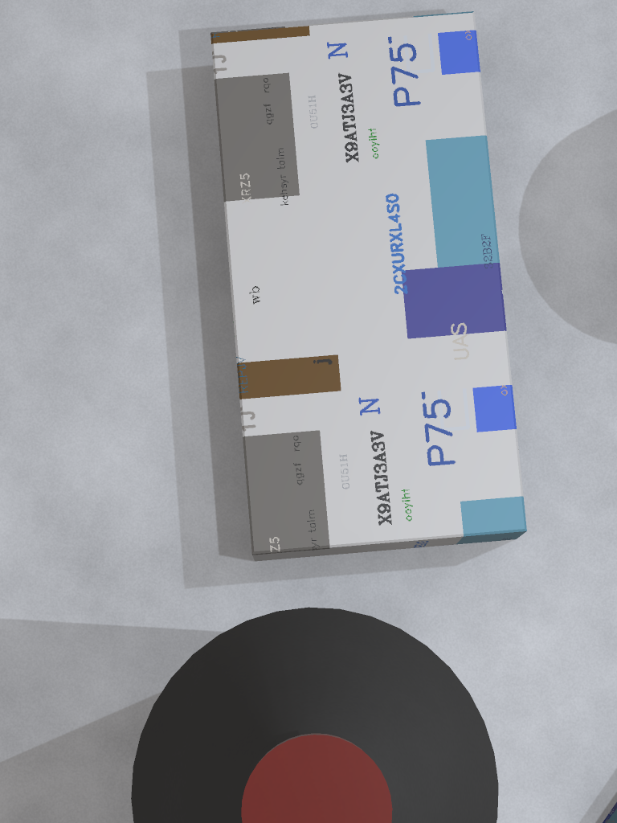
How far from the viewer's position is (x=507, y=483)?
2.175 ft

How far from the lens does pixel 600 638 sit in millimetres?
691

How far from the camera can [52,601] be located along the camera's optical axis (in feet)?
2.274

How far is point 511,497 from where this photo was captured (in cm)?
66.2

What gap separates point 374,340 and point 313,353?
0.022m

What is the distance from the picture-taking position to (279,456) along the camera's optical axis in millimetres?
664

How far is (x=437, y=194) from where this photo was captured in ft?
2.226

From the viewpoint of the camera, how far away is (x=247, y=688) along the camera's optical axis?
0.430 metres

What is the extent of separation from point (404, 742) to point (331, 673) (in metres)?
0.024

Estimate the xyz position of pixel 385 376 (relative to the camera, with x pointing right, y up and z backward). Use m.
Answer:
(0.027, 0.012, -0.669)

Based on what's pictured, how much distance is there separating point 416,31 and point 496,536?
0.184 meters

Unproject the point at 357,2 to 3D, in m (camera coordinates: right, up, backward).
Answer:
(0.019, 0.157, -0.727)

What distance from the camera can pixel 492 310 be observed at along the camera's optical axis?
26.46 inches

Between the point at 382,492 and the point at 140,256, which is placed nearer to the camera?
the point at 382,492

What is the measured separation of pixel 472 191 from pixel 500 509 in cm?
11.4

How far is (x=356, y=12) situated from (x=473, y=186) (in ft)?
0.313

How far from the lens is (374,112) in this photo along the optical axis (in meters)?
0.683

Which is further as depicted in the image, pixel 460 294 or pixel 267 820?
pixel 460 294

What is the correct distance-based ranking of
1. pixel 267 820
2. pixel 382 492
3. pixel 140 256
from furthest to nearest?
pixel 140 256 → pixel 382 492 → pixel 267 820

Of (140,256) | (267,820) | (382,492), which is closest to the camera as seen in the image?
(267,820)

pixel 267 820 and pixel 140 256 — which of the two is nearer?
pixel 267 820

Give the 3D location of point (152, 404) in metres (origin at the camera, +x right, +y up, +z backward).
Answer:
(-0.058, 0.003, -0.704)

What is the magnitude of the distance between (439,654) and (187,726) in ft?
0.868
